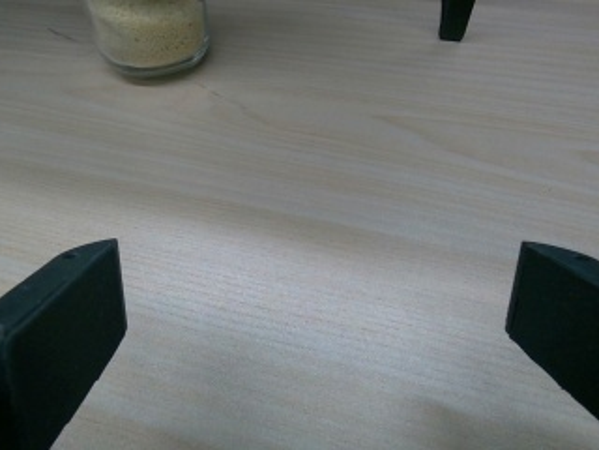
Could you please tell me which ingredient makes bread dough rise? Yeast, usually.
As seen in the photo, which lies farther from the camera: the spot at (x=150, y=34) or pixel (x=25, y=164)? spot at (x=150, y=34)
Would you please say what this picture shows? It shows a pale wood-grain surface seen between two dark gripper fingers, with part of a clear glass container at the top left and the end of a dark object at the top right.
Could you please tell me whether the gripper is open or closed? The gripper is open.
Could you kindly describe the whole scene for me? The view looks down on a light wood-grain surface that is mostly empty. At the top left is the lower part of a clear glass container holding a yellowish, grainy substance, and the tip of a black object comes into view near the top right. Two dark gripper fingers reach in from the left and right edges.
